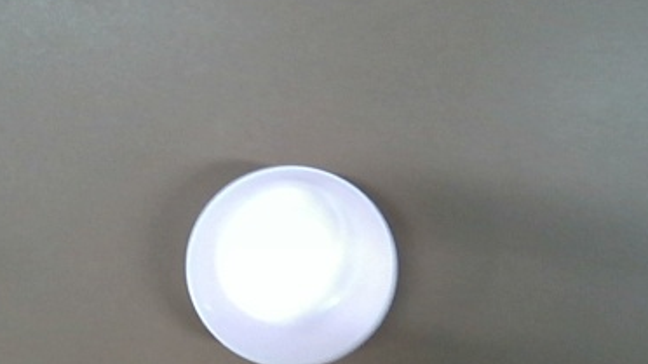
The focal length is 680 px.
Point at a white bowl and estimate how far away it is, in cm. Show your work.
Location: (290, 248)
Edge pixels: (187, 267), (396, 267)
Span in the image = 396 - 187 = 209 px
True span ~ 12.4 cm
Depth = focal length * true span / span in the image = 680 * 12.4 / 209 = 40.3 cm
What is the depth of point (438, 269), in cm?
43.0
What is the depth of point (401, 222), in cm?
42.5
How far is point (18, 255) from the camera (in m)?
0.44
